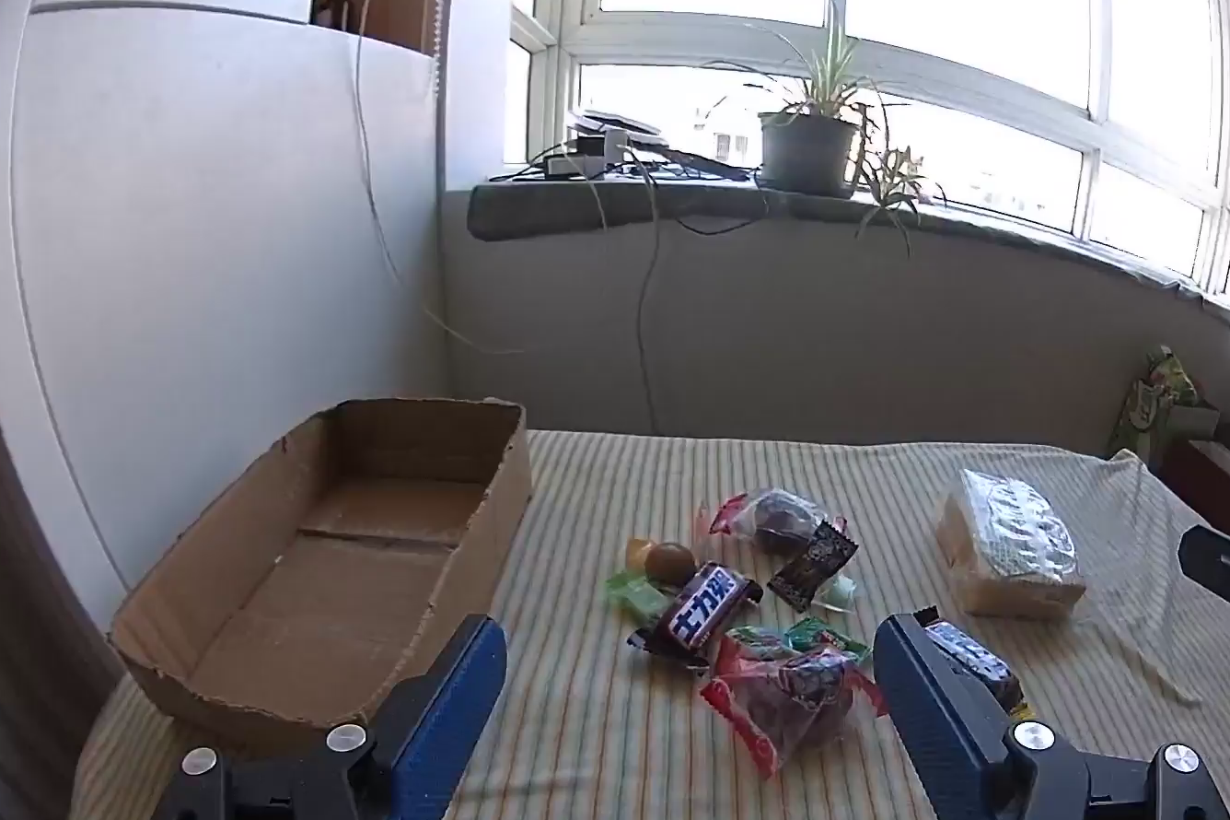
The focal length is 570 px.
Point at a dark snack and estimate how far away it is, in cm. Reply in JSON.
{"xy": [830, 549], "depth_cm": 31.5}
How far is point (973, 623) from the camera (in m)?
0.294
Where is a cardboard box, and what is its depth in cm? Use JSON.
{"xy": [330, 574], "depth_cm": 28.8}
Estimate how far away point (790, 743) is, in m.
0.214
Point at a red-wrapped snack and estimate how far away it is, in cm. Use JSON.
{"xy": [794, 703], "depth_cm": 21.9}
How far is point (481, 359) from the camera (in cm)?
78.1
